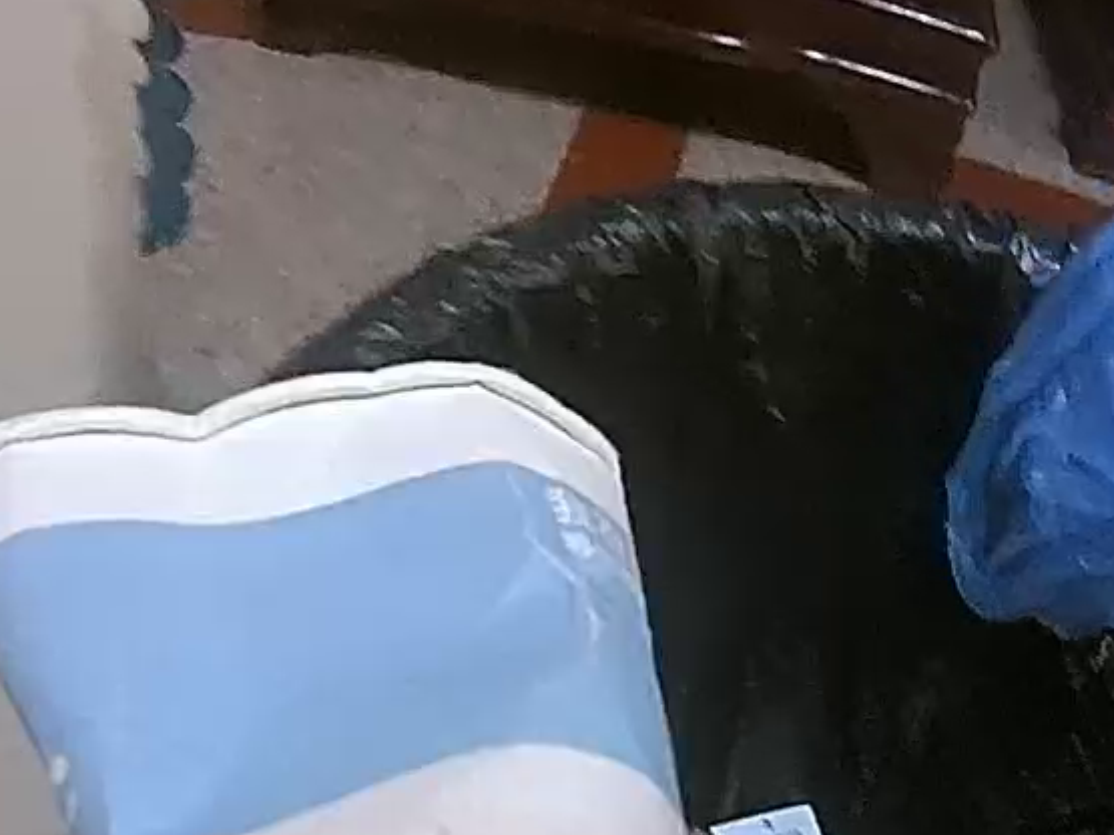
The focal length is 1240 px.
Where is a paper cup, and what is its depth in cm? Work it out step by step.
Pixel: (322, 649)
Endpoints: (58, 799), (656, 691)
Span in the image = sqrt((656 - 58)**2 + (799 - 691)**2) = 608 px
Physical span ~ 5.5 cm
Distance from the camera = focal length * physical span / span in the image = 1240 * 5.5 / 608 = 11.2 cm
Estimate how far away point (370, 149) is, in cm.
122.8
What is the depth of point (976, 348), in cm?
31.7
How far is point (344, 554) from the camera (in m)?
0.12
